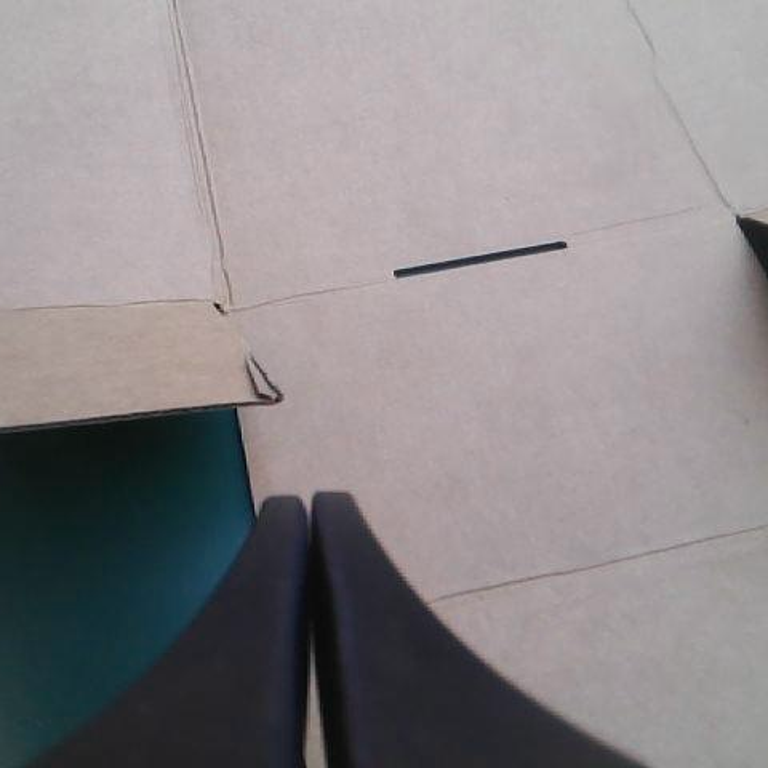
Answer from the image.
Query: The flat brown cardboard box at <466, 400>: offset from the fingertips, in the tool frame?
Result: right: 5.0 centimeters, down: 3.0 centimeters, forward: 11.8 centimeters
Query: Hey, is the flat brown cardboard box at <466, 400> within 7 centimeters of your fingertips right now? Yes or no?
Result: no
